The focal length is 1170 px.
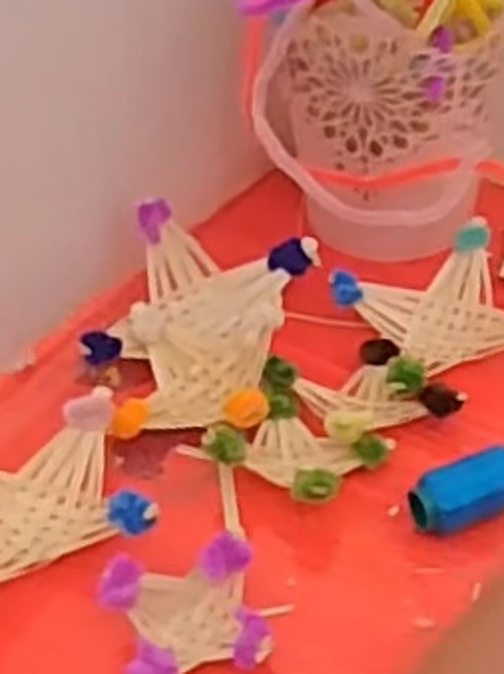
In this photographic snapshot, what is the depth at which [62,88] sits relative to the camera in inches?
23.42

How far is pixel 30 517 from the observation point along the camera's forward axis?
0.495 metres

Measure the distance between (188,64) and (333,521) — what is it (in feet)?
0.887

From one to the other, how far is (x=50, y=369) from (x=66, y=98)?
0.135 metres

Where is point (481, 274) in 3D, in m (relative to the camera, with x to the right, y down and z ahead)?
(0.114, -0.031, 0.572)

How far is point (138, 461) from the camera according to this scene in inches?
20.50

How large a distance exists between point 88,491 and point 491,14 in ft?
0.944

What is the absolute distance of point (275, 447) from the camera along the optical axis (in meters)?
0.516

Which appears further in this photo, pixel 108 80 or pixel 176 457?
pixel 108 80

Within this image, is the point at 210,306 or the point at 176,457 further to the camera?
the point at 210,306

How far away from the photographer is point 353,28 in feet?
1.773

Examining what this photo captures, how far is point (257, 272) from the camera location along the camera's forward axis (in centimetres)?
59.0

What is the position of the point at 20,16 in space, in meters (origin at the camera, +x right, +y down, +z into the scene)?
(-0.108, -0.151, 0.580)

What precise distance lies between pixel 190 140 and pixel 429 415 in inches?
8.36

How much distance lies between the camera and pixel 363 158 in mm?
579

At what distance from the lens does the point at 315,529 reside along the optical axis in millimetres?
494

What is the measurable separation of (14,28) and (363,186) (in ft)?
0.596

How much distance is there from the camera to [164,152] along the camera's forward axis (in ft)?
2.066

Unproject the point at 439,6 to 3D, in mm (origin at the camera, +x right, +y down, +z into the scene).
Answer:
(85, -149, 531)

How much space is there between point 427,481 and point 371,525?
36mm
